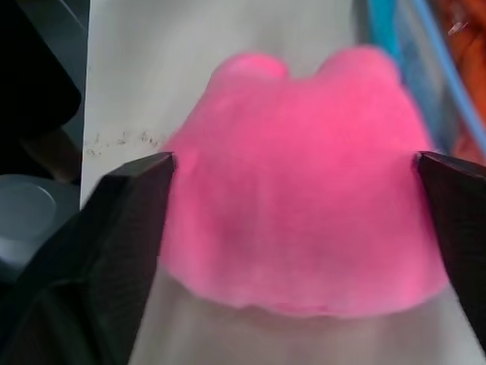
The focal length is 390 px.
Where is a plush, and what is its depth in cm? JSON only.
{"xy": [298, 214], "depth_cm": 9.3}
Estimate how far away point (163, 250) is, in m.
0.097
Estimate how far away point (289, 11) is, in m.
0.223
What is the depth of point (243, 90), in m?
0.113
